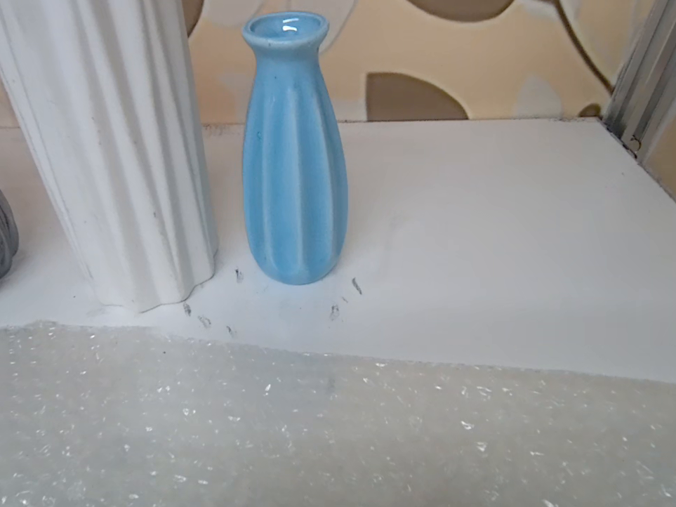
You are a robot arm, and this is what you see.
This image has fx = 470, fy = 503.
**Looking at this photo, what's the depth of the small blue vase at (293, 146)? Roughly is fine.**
The small blue vase at (293, 146) sits about 23 cm away.

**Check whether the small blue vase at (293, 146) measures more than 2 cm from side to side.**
yes

